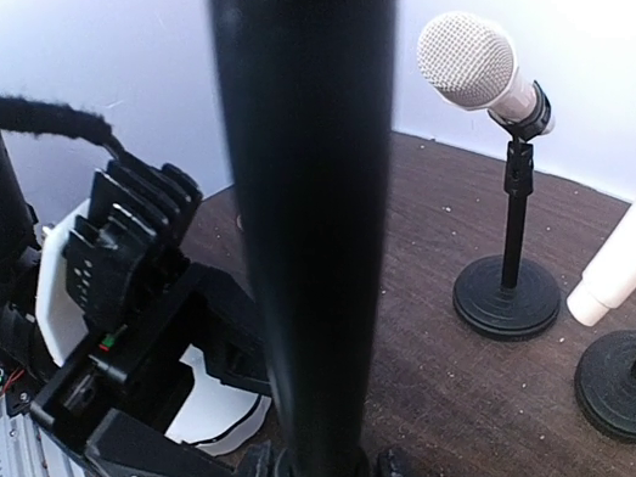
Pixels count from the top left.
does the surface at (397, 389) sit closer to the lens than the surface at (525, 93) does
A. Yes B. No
B. No

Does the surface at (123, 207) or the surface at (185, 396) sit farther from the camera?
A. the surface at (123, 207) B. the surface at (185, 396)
B. the surface at (185, 396)

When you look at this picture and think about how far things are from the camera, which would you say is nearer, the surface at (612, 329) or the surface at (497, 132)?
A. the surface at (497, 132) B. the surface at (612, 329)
B. the surface at (612, 329)

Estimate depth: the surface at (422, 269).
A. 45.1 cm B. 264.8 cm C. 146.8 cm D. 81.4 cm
A. 45.1 cm

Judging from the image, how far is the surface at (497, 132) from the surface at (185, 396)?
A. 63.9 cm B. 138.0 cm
A. 63.9 cm

